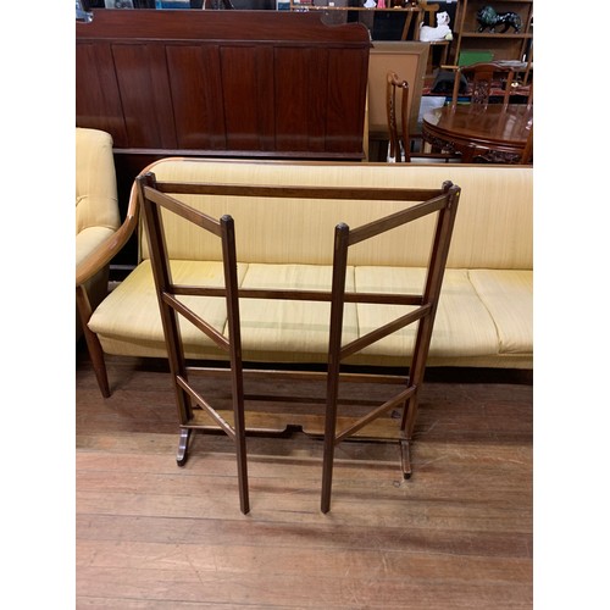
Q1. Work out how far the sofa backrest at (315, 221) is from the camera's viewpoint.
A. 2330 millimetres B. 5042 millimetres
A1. A

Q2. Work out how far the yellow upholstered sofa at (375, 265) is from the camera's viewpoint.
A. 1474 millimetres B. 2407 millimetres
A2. B

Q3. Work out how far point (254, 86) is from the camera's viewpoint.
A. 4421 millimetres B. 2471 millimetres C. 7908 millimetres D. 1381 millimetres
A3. B

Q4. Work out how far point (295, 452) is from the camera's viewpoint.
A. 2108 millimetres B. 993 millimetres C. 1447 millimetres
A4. A

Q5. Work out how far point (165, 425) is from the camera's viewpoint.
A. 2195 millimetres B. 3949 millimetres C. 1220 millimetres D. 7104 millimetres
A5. A

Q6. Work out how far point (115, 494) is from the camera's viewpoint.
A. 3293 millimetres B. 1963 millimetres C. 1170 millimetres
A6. B

